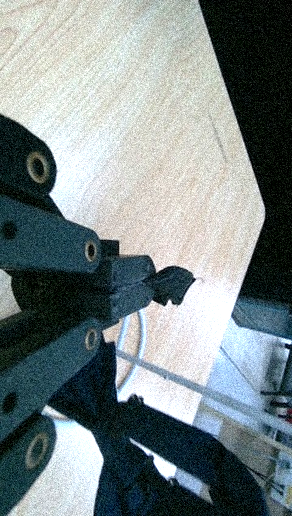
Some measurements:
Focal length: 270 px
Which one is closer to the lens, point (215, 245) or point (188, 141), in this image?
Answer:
point (188, 141)
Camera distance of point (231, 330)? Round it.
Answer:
204 cm
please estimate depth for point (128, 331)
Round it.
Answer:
28 cm
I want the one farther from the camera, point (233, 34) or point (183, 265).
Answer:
point (233, 34)
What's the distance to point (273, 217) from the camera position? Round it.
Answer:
124 cm
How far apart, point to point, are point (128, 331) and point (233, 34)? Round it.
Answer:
86 cm
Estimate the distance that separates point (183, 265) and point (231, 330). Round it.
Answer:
188 cm
